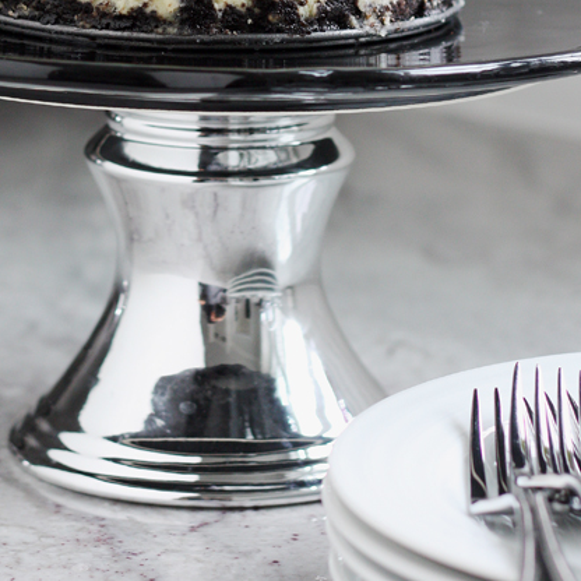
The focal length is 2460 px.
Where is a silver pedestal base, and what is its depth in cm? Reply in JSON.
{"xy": [208, 319], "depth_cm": 73.9}
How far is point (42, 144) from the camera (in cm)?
109.7
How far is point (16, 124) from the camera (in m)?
1.125
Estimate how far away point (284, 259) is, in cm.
74.4
